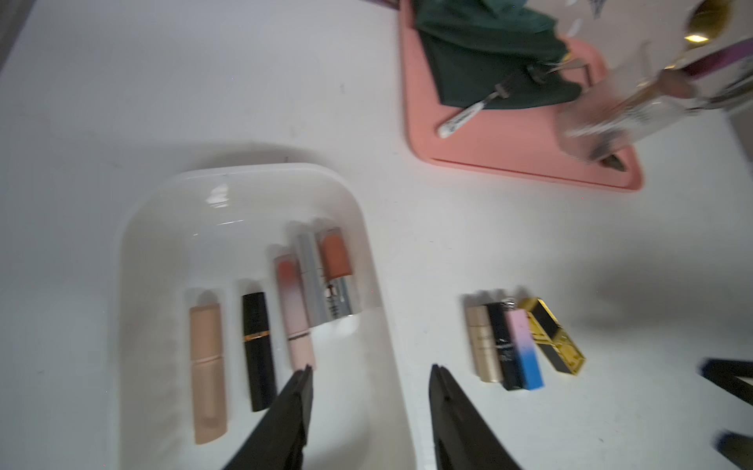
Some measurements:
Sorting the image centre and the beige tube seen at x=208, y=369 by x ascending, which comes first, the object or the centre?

the object

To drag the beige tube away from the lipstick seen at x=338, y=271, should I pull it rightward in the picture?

no

